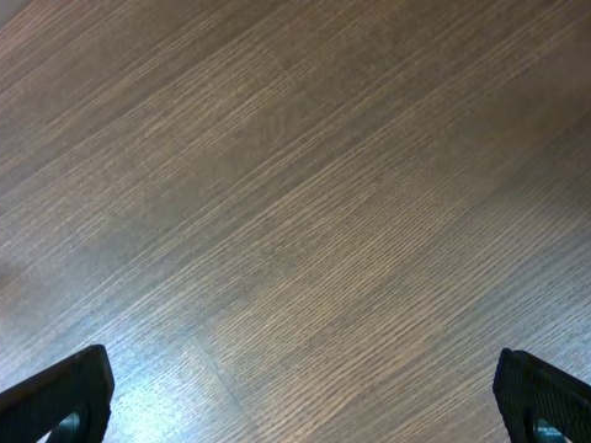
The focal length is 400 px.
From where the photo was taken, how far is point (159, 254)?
0.289m

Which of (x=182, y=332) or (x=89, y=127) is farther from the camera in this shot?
(x=89, y=127)

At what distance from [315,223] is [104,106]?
0.596 feet

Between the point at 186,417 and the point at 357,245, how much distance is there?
167mm

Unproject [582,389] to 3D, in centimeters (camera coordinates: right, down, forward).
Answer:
(5.2, 3.0, 6.9)

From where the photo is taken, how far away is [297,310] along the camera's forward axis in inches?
10.80

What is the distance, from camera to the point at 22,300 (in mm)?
298

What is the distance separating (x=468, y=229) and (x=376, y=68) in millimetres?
130

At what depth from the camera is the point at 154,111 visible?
0.298 meters

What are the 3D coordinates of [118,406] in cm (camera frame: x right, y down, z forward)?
(-12.3, 13.0, 28.4)

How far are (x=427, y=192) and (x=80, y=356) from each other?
0.235m

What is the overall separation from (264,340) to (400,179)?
14.5cm

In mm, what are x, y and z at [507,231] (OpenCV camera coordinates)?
(143, 7, 262)

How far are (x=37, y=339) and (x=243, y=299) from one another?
15.4cm

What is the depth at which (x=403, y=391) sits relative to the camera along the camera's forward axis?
0.859 ft

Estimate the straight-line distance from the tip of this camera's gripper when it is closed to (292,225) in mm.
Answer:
187

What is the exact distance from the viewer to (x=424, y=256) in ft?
0.877

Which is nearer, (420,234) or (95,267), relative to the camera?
(420,234)

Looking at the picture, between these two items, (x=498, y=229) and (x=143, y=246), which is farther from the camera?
(x=143, y=246)

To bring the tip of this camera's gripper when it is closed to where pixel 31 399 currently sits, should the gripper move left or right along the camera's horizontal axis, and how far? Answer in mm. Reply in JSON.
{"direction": "left", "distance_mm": 49}

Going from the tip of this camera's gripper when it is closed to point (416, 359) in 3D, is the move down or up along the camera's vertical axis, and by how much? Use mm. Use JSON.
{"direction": "down", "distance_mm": 58}

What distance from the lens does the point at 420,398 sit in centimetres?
26.0

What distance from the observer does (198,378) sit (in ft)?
0.915

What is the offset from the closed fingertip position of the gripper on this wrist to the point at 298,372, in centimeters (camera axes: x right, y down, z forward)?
(-0.2, 6.8, 17.6)

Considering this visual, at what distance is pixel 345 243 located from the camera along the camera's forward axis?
0.900 ft
